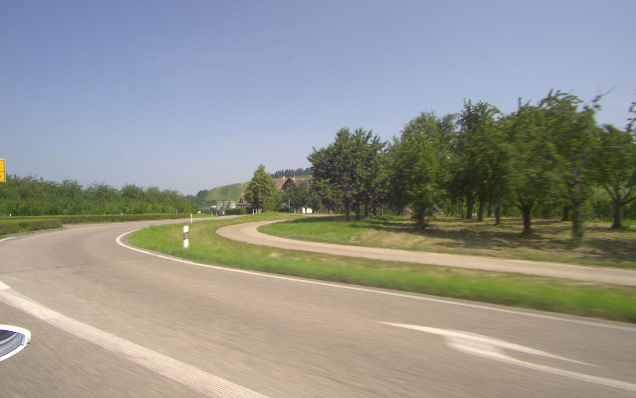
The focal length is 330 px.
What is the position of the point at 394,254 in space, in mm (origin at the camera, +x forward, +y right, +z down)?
(13138, 3051, 1901)

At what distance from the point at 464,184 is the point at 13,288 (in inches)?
875

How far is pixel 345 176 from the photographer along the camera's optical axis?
27.8 meters

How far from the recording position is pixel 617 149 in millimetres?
13421

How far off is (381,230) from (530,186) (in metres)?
9.40

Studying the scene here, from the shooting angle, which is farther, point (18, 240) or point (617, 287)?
point (18, 240)

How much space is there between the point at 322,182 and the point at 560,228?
20.1 meters

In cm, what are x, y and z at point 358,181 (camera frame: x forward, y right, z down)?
(2840, 347, -200)

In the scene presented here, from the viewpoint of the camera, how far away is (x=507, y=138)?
19899 millimetres

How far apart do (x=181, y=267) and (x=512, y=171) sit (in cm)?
1307

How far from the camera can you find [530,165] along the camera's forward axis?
14.9 metres

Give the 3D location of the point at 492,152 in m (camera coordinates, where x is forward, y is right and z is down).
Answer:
(17.33, 9.28, -2.71)

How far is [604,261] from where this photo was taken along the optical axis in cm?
1095

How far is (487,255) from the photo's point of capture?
12.4m

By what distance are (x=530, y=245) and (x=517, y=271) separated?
364 inches

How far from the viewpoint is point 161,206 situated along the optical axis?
63670 millimetres

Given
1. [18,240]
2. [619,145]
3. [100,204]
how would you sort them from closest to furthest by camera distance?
[619,145] < [18,240] < [100,204]

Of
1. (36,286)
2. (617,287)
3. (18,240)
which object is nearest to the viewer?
(36,286)

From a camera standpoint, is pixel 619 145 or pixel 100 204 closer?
pixel 619 145

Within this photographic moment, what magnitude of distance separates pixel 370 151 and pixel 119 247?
20.9 meters

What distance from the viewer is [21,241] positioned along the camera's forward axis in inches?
585

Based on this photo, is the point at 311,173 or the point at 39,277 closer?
the point at 39,277

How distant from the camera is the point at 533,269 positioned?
994 centimetres
